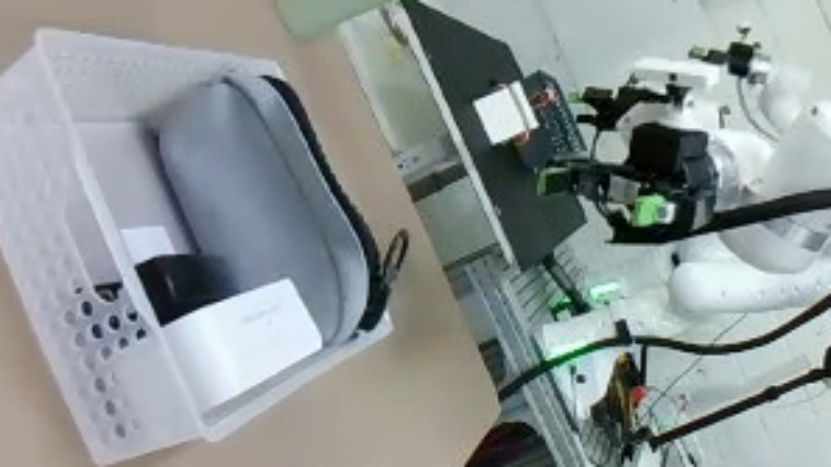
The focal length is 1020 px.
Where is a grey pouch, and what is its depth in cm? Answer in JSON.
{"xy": [264, 202], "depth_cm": 64.0}
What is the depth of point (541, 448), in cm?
230.5
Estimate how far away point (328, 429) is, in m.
0.74
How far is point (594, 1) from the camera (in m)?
3.34
